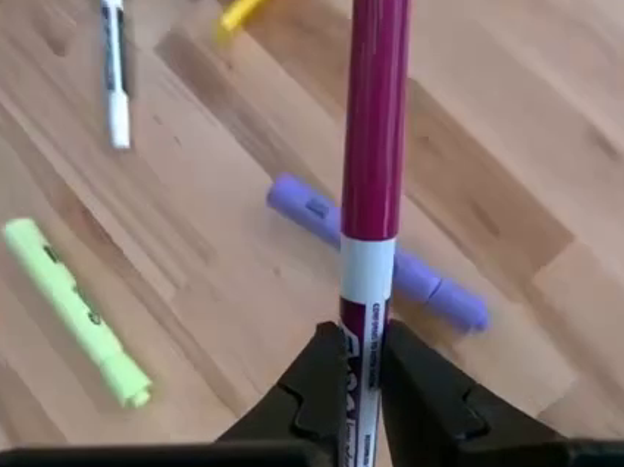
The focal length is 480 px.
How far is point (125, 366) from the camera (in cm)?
24.7
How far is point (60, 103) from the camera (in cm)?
27.4
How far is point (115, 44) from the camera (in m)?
0.261
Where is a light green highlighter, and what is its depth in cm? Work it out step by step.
Position in the image: (127, 379)
Endpoints: (12, 220), (145, 405)
Size in pixels = sqrt((145 - 12)^2 + (405 - 220)^2) = 228 px
Real size ≈ 12.5 cm
Distance from the camera = focal length * real size / size in pixels = 480 * 12.5 / 228 = 26.3 cm
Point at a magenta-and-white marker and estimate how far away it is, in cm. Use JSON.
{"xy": [378, 216], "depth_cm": 8.8}
